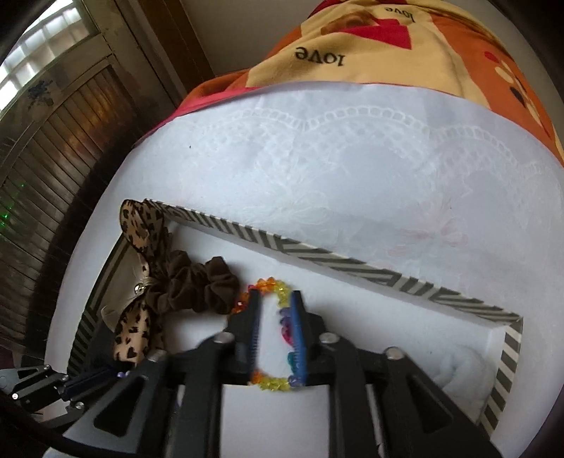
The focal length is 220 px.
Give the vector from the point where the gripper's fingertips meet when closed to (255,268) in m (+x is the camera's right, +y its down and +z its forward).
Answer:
(-0.013, -0.016, 0.028)

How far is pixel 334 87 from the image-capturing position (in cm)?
15.4

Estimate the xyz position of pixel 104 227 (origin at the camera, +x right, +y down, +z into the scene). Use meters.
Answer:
(-0.236, -0.018, 0.237)

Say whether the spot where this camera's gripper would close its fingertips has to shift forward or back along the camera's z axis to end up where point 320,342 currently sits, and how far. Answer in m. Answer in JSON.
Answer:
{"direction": "back", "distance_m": 0.056}

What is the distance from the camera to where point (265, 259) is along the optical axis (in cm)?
15.8

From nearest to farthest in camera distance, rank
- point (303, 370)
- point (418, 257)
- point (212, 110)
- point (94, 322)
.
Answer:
1. point (303, 370)
2. point (418, 257)
3. point (94, 322)
4. point (212, 110)

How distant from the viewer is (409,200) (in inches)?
4.87

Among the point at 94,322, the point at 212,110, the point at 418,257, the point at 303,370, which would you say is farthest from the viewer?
the point at 212,110

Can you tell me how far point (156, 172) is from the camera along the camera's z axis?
0.223 m

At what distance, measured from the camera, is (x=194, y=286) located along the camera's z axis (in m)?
0.139

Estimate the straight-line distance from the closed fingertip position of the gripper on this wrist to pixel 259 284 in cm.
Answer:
2.2

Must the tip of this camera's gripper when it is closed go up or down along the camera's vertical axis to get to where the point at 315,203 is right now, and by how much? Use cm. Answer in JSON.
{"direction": "up", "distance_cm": 6.2}

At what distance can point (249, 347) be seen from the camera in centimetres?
7.3

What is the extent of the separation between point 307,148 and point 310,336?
13.6 cm

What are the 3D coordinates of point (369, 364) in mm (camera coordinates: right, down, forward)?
(35, 44, 62)

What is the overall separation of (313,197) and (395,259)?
2.83 inches

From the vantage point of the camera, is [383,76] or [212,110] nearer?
[383,76]

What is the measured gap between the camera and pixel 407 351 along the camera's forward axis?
0.345ft

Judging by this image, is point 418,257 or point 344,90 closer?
point 418,257

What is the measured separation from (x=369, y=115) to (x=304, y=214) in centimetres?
9.9

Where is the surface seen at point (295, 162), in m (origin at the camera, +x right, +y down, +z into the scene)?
(0.018, -0.060, 0.158)

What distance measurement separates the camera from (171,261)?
0.503 ft

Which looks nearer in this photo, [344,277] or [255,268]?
[344,277]

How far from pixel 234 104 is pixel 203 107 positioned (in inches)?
1.69

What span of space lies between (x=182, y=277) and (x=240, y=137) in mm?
132

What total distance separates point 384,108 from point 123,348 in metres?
0.267

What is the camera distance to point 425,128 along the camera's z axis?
0.118 meters
